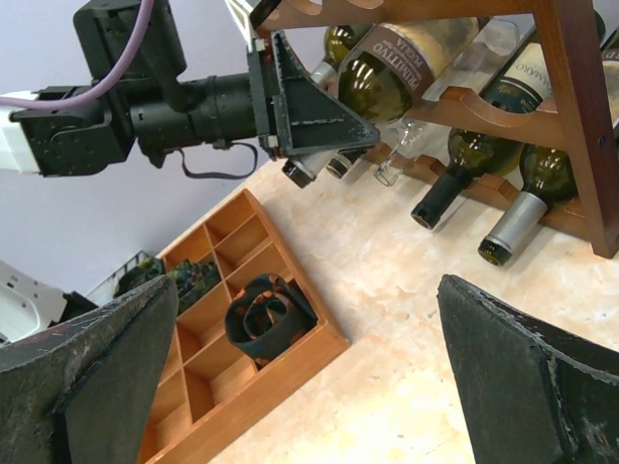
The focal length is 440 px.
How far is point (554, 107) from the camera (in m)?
0.30
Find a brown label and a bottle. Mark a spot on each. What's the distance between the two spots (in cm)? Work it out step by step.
Brown label: at (386, 44), depth: about 35.9 cm
Bottle: at (549, 191), depth: about 39.5 cm
Gap across the image: about 19.4 cm
Depth gap = 39.5 - 35.9 = 3.6 cm
Total distance = sqrt(gap across the image^2 + depth gap^2) = sqrt(19.4^2 + 3.6^2) = 19.7 cm
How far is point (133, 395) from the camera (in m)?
0.11
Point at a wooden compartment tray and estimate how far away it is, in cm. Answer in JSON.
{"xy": [196, 388], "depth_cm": 48.8}
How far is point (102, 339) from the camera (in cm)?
9.5
